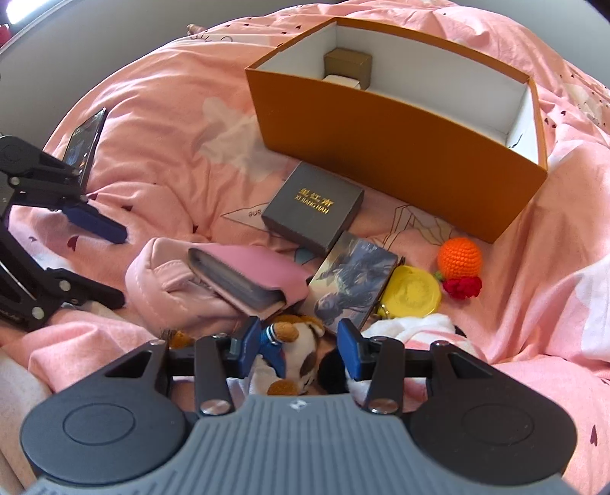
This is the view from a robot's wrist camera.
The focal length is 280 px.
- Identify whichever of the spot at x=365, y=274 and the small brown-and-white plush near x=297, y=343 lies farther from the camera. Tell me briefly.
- Farther: the spot at x=365, y=274
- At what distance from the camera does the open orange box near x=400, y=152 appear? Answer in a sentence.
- The camera is 9.2 inches from the open orange box near x=400, y=152.
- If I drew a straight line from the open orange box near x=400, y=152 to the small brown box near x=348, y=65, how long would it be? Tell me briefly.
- Looks like 8.4 inches.
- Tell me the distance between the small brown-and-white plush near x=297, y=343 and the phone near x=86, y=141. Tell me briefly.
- Somewhere around 13.1 inches.
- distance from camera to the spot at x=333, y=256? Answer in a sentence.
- It's about 10.0 inches away.
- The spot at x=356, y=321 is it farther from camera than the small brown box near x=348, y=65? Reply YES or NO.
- NO.
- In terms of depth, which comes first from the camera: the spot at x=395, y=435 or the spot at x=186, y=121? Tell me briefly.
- The spot at x=395, y=435, it seems.
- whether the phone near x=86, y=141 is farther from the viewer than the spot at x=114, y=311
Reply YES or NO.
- YES.
